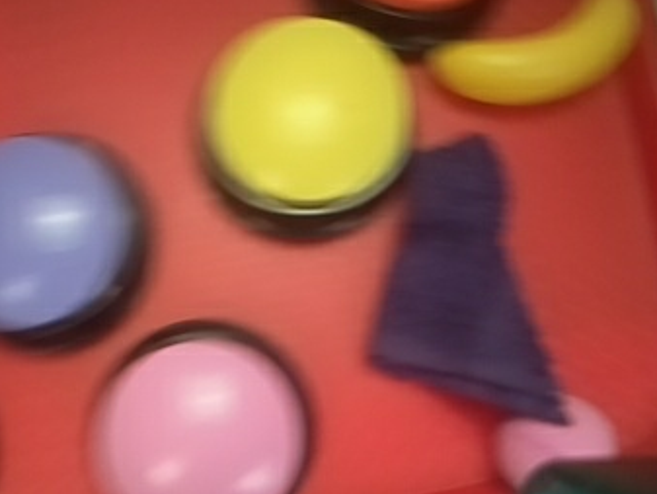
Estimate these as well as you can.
- Please determine whether point x=515, y=123 is closer to the camera than point x=69, y=469. Write 1 for yes and 0 for no.
- 0
- Find the distance between point x=281, y=250 and the camera.
- 26.6cm
- Work out how far point x=502, y=151 is from the camera's viewpoint.
- 28.3cm
- depth of point x=562, y=186
- 28.2cm
- Find the depth of point x=268, y=291.
- 26.2cm
- Depth estimate for point x=617, y=114, please.
- 29.2cm
- If you measured straight from point x=281, y=250 to point x=268, y=291 with a ruler, what would you get?
- 1.8cm
